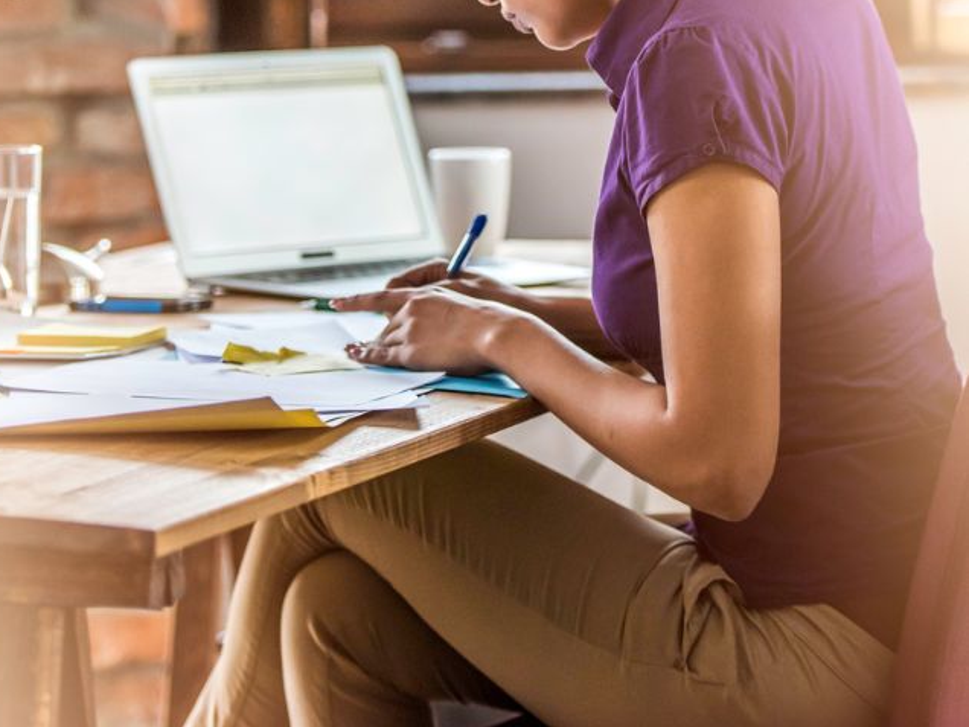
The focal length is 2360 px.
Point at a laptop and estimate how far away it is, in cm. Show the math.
Position in the image: (293, 171)
Endpoints: (137, 102), (585, 276)
Size in the image = √((585 - 137)² + (276 - 102)²) = 481 px
Actual size ≈ 42.9 cm
Distance = focal length · actual size / size in the image = 2360 · 42.9 / 481 = 210.5 cm
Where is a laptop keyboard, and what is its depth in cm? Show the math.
Position in the image: (331, 272)
Endpoints: (233, 278), (422, 261)
Size in the image = √((422 - 233)² + (278 - 261)²) = 190 px
Actual size ≈ 16.7 cm
Distance = focal length · actual size / size in the image = 2360 · 16.7 / 190 = 207.4 cm
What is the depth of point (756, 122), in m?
1.413
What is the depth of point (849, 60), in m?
1.500
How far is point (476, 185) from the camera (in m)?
2.184
